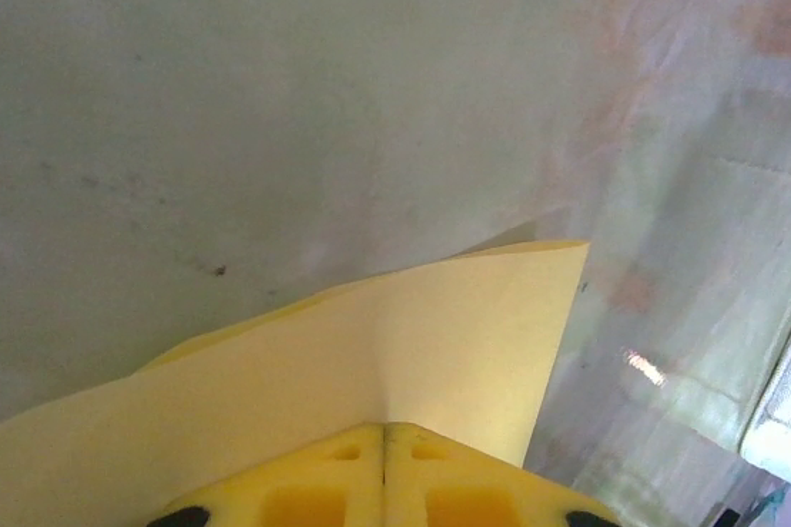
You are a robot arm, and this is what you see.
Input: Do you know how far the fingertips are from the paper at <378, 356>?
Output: 1.7 centimetres
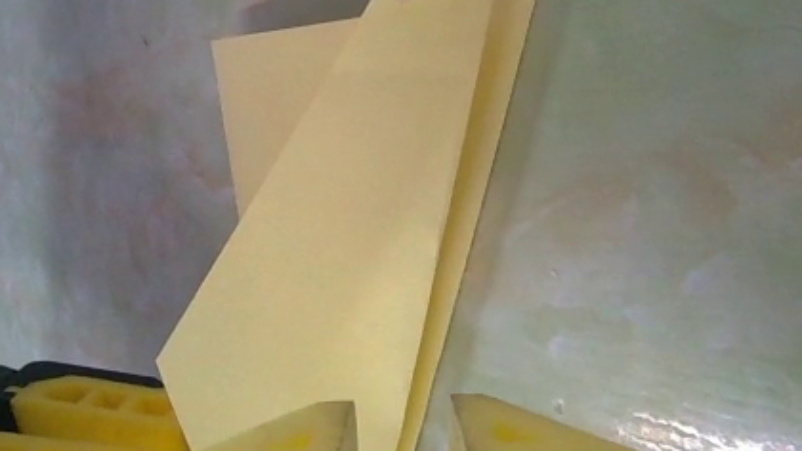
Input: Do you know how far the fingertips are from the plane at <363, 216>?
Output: 5.7 centimetres
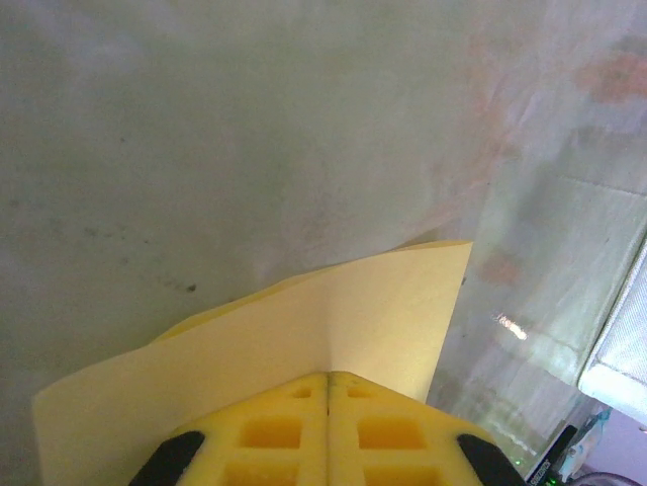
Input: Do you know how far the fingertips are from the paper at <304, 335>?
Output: 1.8 centimetres
